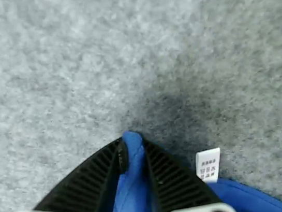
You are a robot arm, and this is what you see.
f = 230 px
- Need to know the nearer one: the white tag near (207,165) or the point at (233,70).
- The point at (233,70), it seems.
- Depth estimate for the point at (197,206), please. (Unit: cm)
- The camera is 8cm from the point at (197,206).
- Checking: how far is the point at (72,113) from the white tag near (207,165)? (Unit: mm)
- About 80mm.
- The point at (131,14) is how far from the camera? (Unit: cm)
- The camera is 10cm from the point at (131,14).
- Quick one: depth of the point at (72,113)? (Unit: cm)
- Approximately 13cm.
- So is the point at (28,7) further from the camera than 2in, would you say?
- yes
